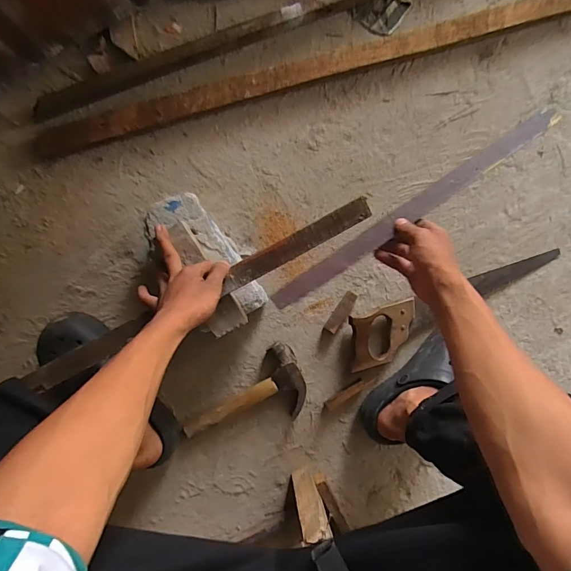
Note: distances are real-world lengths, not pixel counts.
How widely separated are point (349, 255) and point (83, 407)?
35.9 centimetres

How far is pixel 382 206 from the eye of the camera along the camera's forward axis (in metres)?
0.672

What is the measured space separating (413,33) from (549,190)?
14.18 inches

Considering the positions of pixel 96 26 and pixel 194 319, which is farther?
pixel 96 26

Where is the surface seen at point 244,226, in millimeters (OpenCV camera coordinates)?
(-70, -98, 663)

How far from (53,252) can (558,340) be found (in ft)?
2.911

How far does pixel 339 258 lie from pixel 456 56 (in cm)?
45.0

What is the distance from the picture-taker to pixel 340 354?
2.192 ft

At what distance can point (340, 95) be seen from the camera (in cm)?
67.2

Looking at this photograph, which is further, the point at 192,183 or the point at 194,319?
the point at 192,183

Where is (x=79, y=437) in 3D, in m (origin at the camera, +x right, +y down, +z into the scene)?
(-0.147, 0.110, 0.274)

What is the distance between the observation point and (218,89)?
0.637 metres

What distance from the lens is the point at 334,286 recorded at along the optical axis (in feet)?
2.198

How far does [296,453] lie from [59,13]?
783mm

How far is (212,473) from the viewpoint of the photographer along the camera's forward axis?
25.59 inches

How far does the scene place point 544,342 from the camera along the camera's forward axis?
687mm

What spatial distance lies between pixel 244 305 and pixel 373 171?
324 millimetres

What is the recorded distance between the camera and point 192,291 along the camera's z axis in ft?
1.542

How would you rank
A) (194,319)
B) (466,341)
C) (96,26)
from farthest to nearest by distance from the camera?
(96,26)
(194,319)
(466,341)

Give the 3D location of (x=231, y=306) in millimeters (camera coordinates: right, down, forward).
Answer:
(-77, 32, 555)

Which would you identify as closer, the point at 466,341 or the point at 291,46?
the point at 466,341

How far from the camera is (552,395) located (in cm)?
30.6

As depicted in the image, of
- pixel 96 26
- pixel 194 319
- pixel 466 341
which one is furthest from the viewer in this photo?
pixel 96 26
